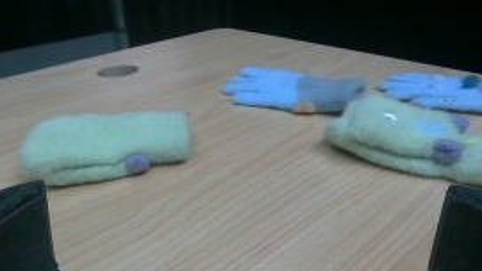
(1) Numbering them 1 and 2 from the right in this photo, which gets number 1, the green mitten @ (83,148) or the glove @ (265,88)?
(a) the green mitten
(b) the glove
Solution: b
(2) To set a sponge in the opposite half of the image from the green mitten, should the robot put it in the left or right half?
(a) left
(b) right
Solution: b
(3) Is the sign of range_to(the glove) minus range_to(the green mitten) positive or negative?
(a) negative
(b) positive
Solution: b
